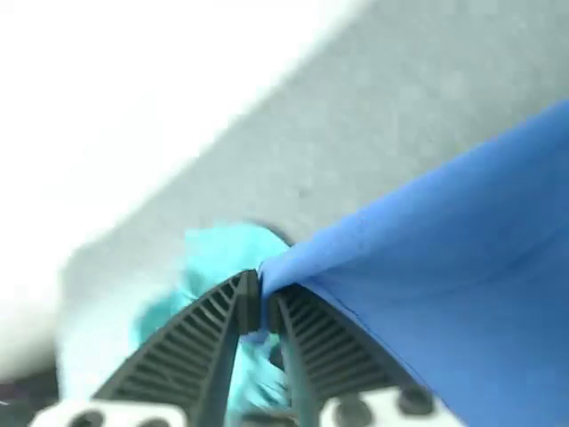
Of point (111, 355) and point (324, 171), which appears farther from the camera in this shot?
point (111, 355)

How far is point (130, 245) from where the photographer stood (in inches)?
21.18

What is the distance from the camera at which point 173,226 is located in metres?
0.502

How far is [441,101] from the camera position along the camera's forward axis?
360 millimetres

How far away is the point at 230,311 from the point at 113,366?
44.5 cm

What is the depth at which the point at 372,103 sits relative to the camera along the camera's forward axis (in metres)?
0.397

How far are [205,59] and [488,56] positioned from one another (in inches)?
11.26

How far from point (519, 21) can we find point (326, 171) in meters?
0.208

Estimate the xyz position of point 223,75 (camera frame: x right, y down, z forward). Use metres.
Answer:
(-0.070, -0.164, 0.476)

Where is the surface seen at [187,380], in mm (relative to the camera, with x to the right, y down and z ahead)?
(-20, 35, 85)

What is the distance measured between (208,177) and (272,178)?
9.8cm

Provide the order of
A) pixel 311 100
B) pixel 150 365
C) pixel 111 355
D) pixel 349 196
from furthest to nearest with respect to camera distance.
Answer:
pixel 111 355 > pixel 311 100 > pixel 349 196 > pixel 150 365

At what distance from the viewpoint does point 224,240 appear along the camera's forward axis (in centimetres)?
42.5

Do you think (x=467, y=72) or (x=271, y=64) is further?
(x=271, y=64)

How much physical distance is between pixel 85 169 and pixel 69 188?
0.039m

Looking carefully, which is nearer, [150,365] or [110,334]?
[150,365]

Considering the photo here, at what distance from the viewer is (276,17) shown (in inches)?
17.39

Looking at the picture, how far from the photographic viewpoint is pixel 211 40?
43.7 cm

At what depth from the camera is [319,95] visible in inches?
17.16

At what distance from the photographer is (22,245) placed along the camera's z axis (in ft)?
1.907

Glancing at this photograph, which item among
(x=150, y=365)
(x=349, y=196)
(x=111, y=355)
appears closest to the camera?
(x=150, y=365)

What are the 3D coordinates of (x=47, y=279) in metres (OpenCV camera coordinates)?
(-0.384, 0.107, 0.656)

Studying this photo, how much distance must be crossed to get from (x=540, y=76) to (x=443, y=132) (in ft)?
0.270
